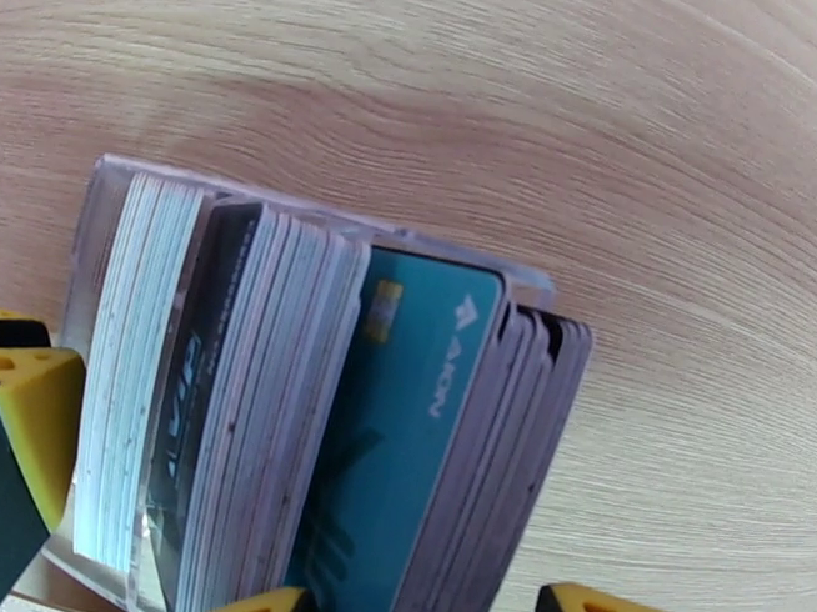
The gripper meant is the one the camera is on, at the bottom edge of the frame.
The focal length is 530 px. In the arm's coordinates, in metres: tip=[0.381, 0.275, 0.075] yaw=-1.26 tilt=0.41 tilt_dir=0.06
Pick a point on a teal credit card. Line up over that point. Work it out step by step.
Teal credit card: pixel (429, 309)
Where the gripper would land: (432, 610)
Gap right in the image ~ -0.001 m
Gap up in the image ~ 0.055 m
Image right, in the arm's axes = (cos(yaw), sin(yaw)) = (cos(-1.26), sin(-1.26)) = (0.306, -0.952)
Image up, in the arm's axes = (-sin(yaw), cos(yaw)) = (0.952, 0.306)
Move = gap right * image right + gap up * image up = -0.001 * (0.306, -0.952) + 0.055 * (0.952, 0.306) = (0.052, 0.018) m
Target = tip + move = (0.381, 0.275) + (0.052, 0.018) = (0.433, 0.293) m
Length of the move = sqrt(0.052**2 + 0.018**2) = 0.055 m
Lined up already (within 0.02 m)? 0.055 >= 0.02, so no
